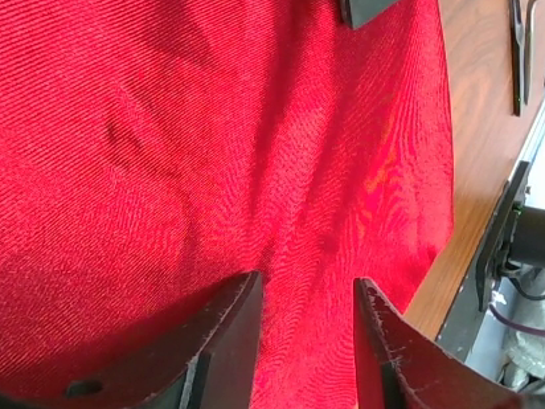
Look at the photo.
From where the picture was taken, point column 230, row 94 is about 13 cm away.
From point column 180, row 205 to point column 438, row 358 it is 7 cm.
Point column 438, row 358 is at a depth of 9 cm.
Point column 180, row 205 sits 12 cm from the camera.
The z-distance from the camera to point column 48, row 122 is 9 cm.
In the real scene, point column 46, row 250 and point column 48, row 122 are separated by 2 cm, point to point.
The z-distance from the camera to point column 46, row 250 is 10 cm.
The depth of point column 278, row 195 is 16 cm.
